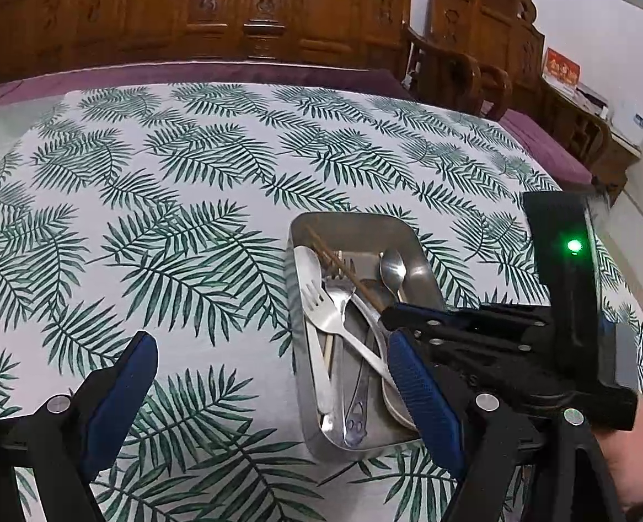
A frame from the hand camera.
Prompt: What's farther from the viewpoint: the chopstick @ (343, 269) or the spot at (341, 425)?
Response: the chopstick @ (343, 269)

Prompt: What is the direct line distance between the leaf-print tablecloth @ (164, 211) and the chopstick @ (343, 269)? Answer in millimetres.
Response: 211 millimetres

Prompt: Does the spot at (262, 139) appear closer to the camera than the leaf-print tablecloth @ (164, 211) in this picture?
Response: no

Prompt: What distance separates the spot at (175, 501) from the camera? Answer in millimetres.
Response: 174 millimetres

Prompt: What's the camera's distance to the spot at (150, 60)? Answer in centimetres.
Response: 105.1 centimetres

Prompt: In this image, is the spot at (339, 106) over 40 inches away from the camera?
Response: no

